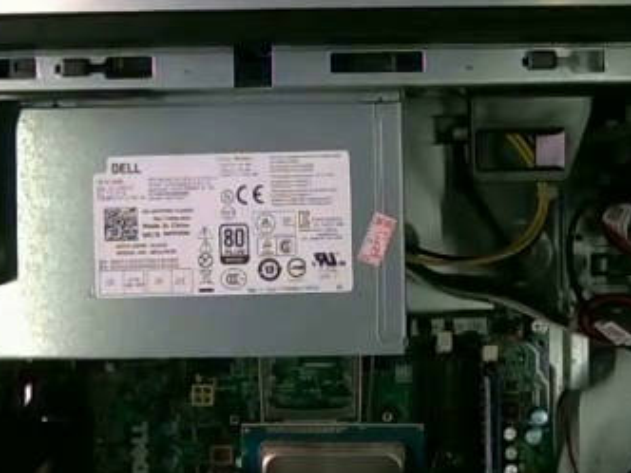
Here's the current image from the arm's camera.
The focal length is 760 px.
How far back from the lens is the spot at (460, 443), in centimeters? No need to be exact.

Approximately 37 cm.

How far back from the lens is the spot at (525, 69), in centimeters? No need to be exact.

Approximately 22 cm.

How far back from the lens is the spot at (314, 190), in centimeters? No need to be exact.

Approximately 23 cm.

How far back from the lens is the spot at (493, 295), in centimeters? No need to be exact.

Approximately 37 cm.

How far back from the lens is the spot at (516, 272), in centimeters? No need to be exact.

Approximately 38 cm.

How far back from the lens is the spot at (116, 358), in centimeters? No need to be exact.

Approximately 23 cm.

